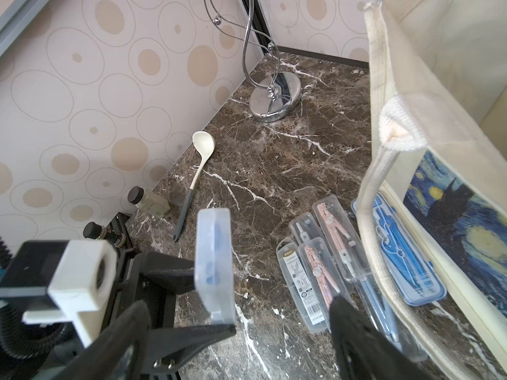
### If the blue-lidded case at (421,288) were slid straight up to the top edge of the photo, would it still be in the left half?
no

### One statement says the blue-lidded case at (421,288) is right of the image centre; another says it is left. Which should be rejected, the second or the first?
the second

